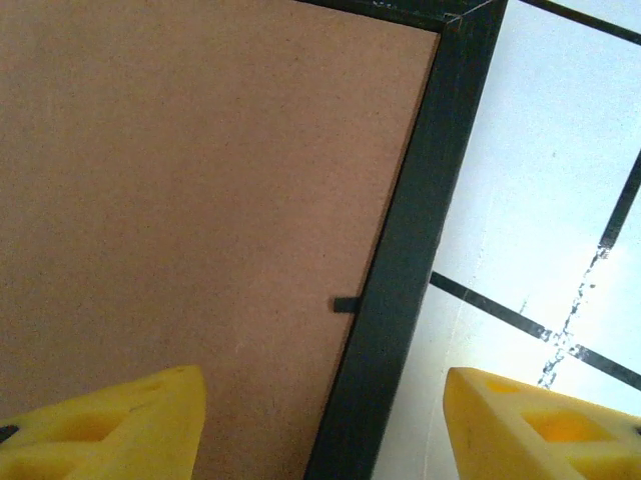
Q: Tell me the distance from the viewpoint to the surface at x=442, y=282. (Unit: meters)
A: 0.117 m.
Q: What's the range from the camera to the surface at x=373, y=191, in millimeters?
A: 121 mm.
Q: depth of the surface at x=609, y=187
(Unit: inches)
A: 4.6 in.
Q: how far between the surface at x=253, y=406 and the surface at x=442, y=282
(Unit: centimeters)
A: 6.5 cm.
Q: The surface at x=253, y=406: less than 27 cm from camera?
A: Yes.
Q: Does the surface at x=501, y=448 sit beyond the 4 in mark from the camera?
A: No.
